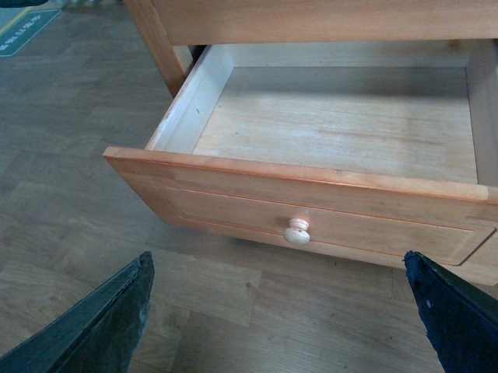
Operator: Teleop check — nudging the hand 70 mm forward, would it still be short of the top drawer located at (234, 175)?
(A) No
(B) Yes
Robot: (B) Yes
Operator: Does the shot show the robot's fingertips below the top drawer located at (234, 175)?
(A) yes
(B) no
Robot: (A) yes
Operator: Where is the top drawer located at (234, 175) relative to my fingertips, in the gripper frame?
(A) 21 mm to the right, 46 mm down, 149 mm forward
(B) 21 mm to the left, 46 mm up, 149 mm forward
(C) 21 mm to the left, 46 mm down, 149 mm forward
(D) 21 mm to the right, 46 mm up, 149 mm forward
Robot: (C) 21 mm to the left, 46 mm down, 149 mm forward
